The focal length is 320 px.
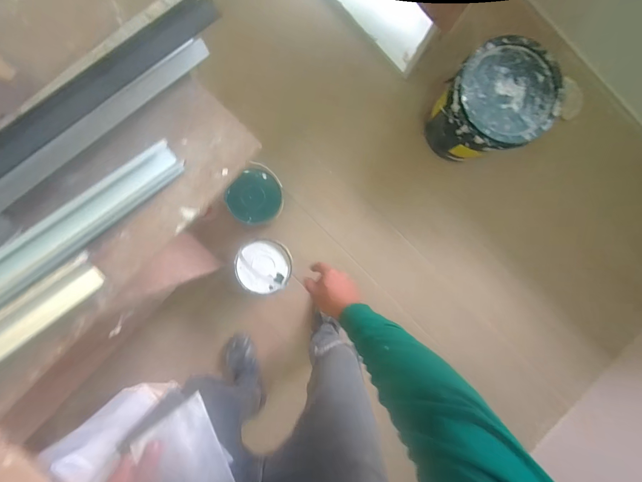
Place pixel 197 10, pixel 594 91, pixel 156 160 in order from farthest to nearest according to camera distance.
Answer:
pixel 594 91 → pixel 156 160 → pixel 197 10

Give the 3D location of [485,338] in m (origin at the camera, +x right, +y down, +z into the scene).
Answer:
(0.613, 0.364, 1.177)

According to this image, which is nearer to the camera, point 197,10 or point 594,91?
point 197,10

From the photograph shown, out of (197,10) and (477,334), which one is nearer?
(197,10)

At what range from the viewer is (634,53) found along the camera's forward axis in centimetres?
100.9

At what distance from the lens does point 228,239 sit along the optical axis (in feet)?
3.844

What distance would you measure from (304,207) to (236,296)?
43.2 cm

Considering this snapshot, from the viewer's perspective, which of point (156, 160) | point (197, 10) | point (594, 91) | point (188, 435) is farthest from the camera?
point (594, 91)

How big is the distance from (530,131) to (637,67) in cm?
52.8

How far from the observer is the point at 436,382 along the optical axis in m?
0.356

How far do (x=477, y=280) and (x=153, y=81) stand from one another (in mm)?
1151

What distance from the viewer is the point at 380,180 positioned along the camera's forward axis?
1.225 metres

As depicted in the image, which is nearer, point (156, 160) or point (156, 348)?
point (156, 160)

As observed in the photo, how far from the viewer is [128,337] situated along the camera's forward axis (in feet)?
3.560

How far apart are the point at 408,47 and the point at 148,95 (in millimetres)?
1015

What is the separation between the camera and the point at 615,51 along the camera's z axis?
41.38 inches

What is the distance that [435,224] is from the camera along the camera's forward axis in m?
1.220

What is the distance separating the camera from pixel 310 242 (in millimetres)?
1220

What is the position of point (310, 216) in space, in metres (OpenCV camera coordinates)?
(-0.040, -0.092, 1.203)

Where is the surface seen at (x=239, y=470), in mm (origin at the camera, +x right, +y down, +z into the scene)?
(-128, 360, 495)

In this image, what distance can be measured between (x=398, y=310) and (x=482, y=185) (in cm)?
57.7

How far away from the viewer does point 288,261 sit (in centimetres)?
96.0

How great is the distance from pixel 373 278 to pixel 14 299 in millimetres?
1097
